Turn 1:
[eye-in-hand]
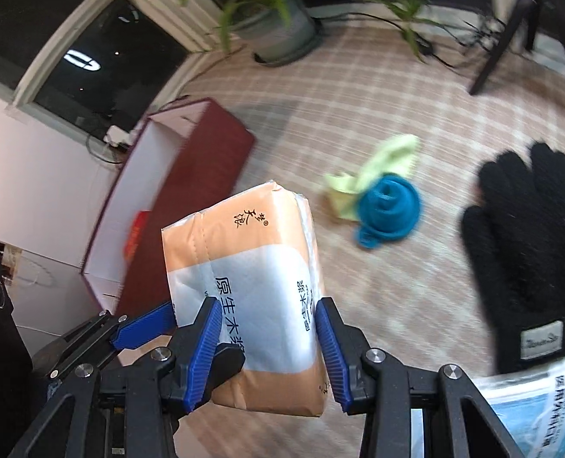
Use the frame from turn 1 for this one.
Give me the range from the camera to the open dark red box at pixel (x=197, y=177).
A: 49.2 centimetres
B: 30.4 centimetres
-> B
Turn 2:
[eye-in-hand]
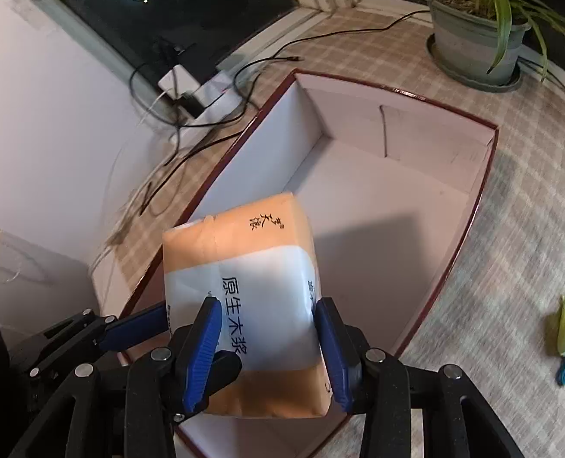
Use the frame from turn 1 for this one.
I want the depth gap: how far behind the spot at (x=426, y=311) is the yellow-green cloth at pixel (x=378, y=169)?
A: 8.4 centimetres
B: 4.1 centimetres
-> B
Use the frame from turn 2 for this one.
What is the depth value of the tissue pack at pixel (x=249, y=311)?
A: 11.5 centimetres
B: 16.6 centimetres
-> A
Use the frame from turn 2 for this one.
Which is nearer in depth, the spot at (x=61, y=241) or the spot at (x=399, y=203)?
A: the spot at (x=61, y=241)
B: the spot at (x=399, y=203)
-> B
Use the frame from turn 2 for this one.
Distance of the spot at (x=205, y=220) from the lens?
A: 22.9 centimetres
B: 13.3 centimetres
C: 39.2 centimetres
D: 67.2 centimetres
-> B
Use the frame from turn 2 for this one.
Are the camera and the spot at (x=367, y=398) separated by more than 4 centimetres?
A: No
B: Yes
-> B
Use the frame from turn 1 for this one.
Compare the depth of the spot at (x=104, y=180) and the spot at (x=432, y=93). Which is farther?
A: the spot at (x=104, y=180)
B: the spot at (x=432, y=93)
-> A
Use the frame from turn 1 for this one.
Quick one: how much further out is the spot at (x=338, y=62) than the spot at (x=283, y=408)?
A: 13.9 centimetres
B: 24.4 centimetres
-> B
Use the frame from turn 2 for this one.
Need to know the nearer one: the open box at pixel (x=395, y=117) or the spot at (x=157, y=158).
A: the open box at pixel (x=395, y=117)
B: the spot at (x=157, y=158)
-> A
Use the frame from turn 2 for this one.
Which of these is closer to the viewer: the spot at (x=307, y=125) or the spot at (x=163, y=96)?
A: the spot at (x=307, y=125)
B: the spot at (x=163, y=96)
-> A
